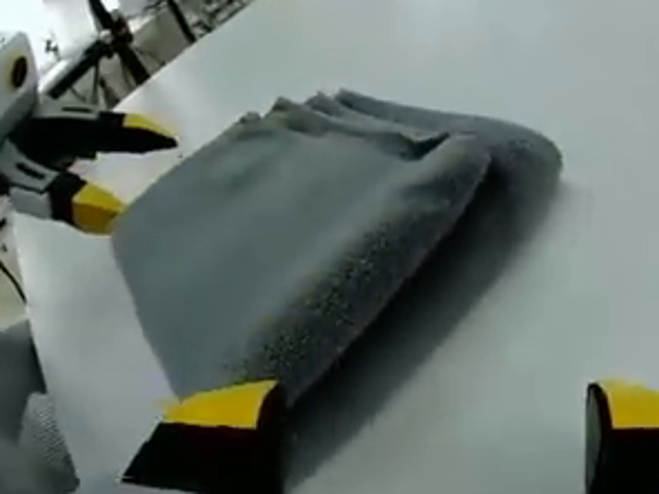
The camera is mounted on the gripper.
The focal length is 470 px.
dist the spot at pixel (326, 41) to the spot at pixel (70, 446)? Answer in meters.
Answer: 0.451 m
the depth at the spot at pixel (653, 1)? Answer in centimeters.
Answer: 25.5 cm
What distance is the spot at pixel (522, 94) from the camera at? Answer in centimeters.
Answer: 25.4 cm
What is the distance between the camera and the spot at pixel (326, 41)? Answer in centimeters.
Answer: 48.0 cm
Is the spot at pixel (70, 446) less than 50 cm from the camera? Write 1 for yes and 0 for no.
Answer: 1
